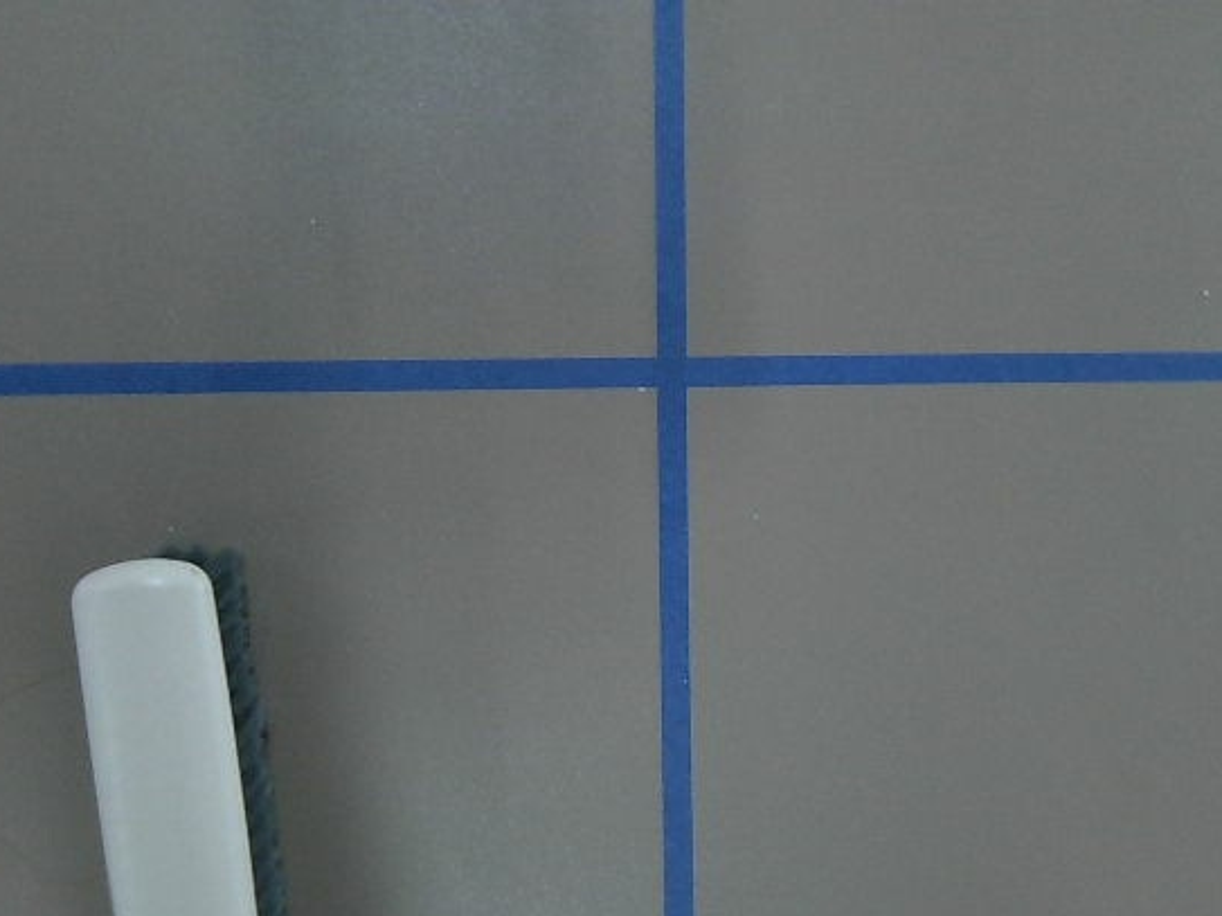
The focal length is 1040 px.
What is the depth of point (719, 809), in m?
0.352
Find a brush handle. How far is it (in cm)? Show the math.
Pixel: (147, 629)
Edges: (101, 832), (244, 812)
Size in the image = √((244 - 101)² + (832 - 812)²) = 144 px
True size ≈ 4.0 cm
Depth = focal length × true size / size in the image = 1040 × 4.0 / 144 = 28.9 cm
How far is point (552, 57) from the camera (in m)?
0.340
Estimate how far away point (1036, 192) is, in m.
0.352
